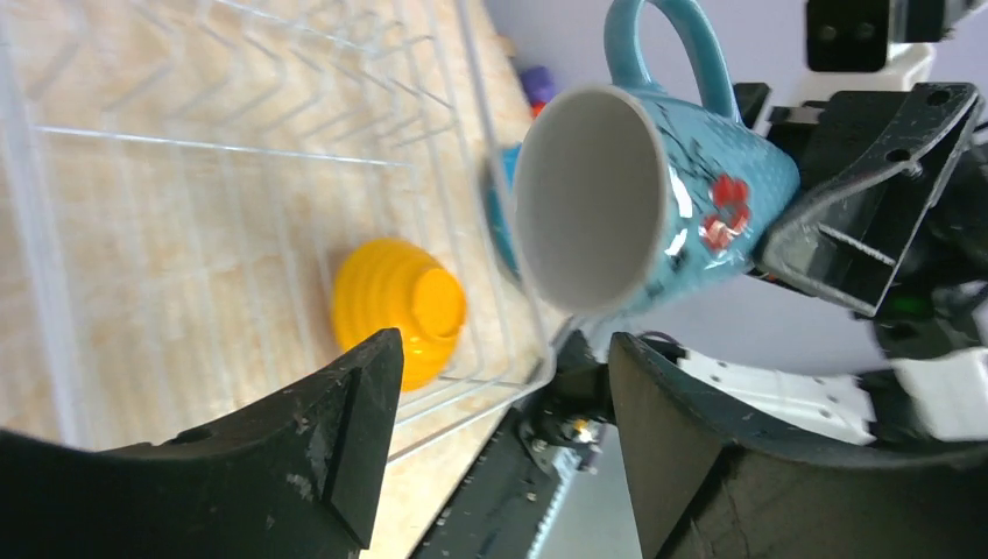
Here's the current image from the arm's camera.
From the yellow bowl at (396, 290), the jaws are off to the right as seen in the photo.
The yellow bowl at (396, 290), compared to the mug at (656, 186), appears on the left side in the image.
For the mug versus the yellow bowl at (396, 290) in the camera frame, the vertical direction is up.
the depth move for the mug to reach the yellow bowl at (396, 290), relative to the camera, is farther
